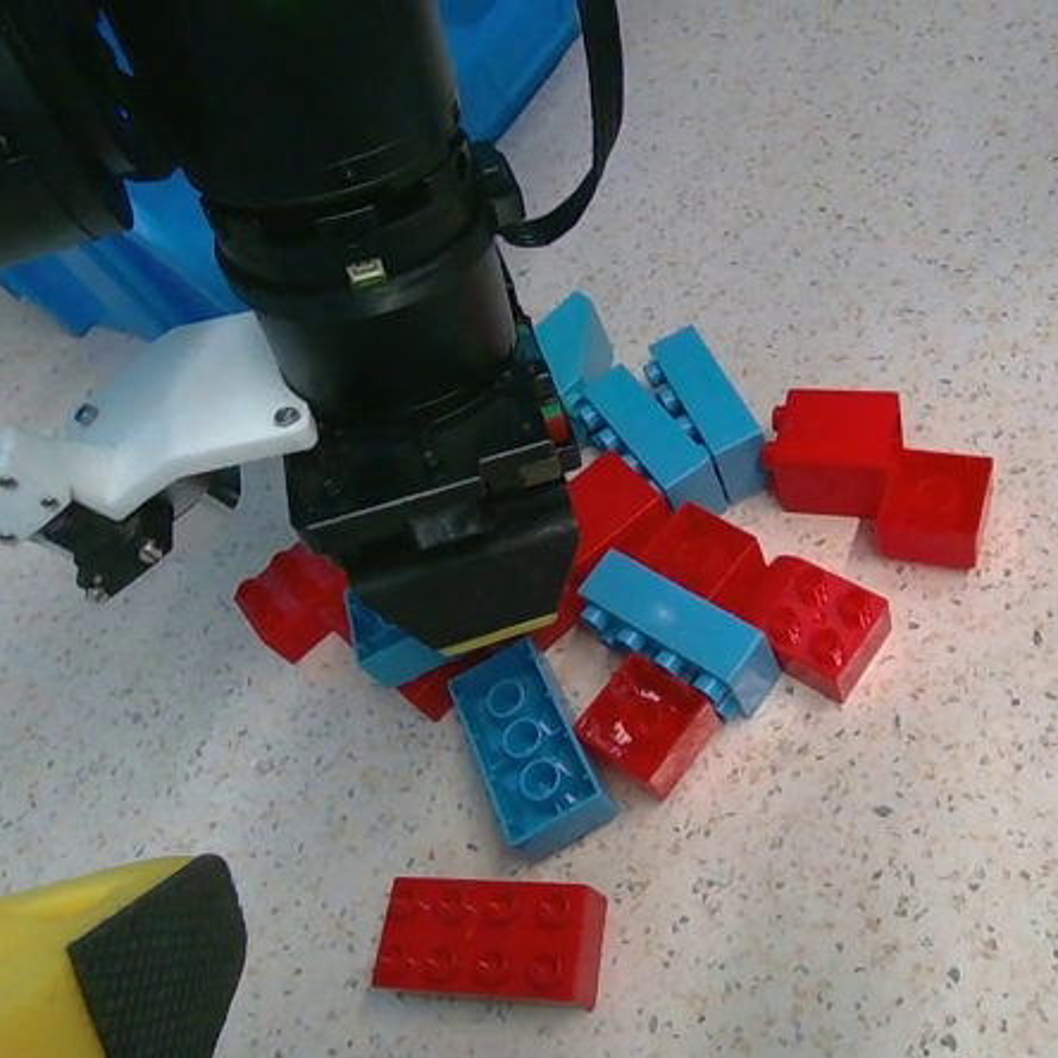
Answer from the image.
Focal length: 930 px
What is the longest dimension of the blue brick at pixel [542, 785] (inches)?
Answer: 2.6
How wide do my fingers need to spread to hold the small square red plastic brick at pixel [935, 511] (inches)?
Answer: 1.2
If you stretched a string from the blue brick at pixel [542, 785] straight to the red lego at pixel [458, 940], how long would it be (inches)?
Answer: 2.0
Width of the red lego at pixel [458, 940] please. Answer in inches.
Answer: 1.2
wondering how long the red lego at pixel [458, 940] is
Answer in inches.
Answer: 2.6
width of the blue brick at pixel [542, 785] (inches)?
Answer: 1.3
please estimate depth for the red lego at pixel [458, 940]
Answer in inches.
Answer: 10.6
